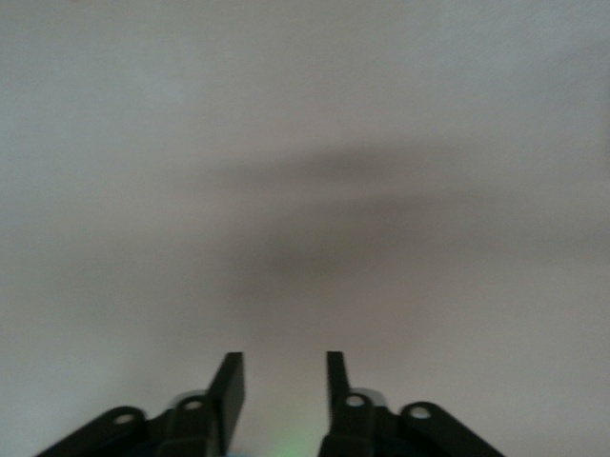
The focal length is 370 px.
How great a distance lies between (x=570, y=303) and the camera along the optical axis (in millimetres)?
335

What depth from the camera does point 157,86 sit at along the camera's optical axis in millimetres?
375

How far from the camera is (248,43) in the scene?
33.3 cm

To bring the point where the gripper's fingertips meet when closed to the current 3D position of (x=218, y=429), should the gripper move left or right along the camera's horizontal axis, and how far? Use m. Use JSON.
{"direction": "left", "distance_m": 0.019}

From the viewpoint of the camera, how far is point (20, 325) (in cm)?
61.1

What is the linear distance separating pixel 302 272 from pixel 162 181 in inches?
7.45

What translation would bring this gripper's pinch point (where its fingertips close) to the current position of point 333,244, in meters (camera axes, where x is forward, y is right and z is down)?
(0.219, 0.036, -0.050)

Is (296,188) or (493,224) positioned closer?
(493,224)

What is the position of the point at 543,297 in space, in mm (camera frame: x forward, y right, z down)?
(340, 219, 60)

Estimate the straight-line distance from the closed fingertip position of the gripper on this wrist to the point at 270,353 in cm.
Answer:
31.9

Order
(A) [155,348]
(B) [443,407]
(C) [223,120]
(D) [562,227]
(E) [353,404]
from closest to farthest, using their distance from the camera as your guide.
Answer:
(E) [353,404]
(D) [562,227]
(C) [223,120]
(B) [443,407]
(A) [155,348]

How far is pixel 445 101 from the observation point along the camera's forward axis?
0.996 ft

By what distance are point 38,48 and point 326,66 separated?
324 millimetres

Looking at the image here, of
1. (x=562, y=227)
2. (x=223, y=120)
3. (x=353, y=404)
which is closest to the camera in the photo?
(x=353, y=404)

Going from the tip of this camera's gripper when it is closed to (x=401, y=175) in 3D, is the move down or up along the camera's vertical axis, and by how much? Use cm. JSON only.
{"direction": "up", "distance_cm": 11.4}

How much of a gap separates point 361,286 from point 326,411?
198 mm

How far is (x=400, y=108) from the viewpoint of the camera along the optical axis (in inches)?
12.44

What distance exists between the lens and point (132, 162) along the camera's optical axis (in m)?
0.42

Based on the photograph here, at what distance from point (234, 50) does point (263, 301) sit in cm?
26.9

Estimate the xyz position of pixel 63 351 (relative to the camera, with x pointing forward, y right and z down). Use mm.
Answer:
(603, -403, 197)

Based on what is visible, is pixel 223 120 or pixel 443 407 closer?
pixel 223 120

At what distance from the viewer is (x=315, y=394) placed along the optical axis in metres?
0.47

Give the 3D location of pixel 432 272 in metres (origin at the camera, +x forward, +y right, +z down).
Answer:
(0.363, 0.122, 0.040)

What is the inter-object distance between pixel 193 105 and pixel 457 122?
0.824ft

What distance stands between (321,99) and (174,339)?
0.38m

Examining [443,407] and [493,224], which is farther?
[443,407]

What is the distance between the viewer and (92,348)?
0.58m
